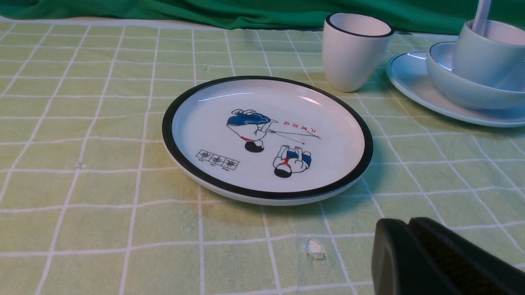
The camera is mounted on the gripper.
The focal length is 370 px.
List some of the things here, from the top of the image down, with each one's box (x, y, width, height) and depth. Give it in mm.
- white spoon: [471, 0, 20, 36], 416 mm
- light blue cup: [452, 20, 73, 71], 391 mm
- light blue bowl: [426, 42, 99, 67], 406 mm
- light blue plate: [386, 51, 139, 76], 482 mm
- white plate black rim: [162, 75, 212, 125], 298 mm

